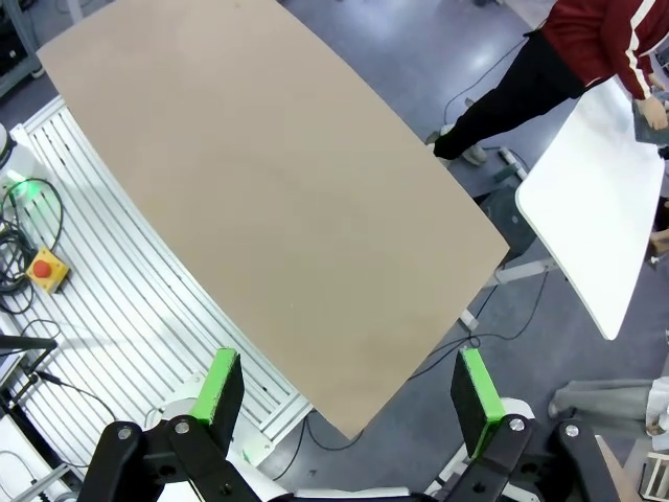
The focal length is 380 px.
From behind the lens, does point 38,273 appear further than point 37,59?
No

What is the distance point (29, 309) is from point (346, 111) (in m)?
0.878

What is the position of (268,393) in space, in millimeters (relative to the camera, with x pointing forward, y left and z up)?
(794, 150, -296)

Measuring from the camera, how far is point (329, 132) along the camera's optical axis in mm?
808

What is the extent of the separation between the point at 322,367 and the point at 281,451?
1015mm

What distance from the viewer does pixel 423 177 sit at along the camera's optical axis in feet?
2.801

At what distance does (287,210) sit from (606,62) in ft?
3.675

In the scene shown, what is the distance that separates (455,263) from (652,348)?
2920mm

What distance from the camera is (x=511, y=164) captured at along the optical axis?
203.1 centimetres

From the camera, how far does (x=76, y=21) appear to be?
1.330 meters

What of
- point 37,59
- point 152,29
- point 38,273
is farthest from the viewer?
point 37,59

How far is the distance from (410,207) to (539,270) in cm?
64.7

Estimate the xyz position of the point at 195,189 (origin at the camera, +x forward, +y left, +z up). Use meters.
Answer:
(0.701, 0.274, 0.137)

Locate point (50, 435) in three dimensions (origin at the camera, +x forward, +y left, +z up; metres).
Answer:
(0.623, 0.655, -0.404)

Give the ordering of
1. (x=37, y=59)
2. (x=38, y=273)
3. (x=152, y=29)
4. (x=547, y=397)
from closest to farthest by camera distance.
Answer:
(x=38, y=273)
(x=152, y=29)
(x=37, y=59)
(x=547, y=397)

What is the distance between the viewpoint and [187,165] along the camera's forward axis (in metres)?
0.705

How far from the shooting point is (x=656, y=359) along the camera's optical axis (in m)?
2.326

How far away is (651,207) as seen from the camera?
1.200 metres

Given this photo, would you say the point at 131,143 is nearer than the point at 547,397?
Yes

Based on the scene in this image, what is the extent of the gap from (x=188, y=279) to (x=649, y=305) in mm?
3381

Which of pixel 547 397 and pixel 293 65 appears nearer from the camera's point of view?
pixel 293 65

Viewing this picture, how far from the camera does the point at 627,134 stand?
1.247m

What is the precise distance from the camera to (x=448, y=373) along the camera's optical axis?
175.6cm
